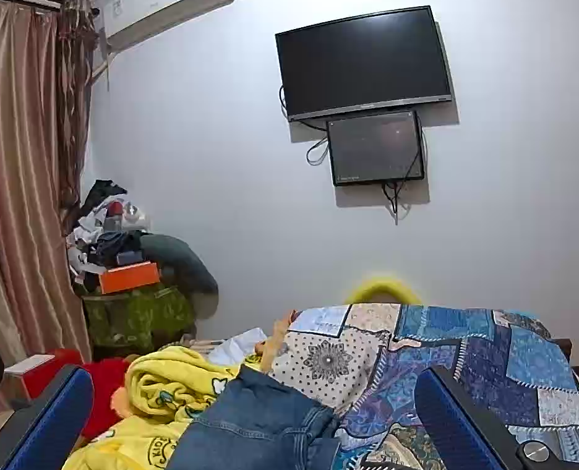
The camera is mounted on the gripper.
From the viewpoint of this photo, the point at (469,132) is 1.4m away.
Relative to the camera, the point at (526,17) sits at a depth of 1.2m.
In camera coordinates, the point at (295,87) has a depth of 1.6m.
Relative to the camera, the point at (472,34) sits at a depth of 1.4m.
From the point at (469,132) to the point at (472,34) it is 0.4m.
From the viewpoint of this photo, the point at (88,62) is 2.0m away.
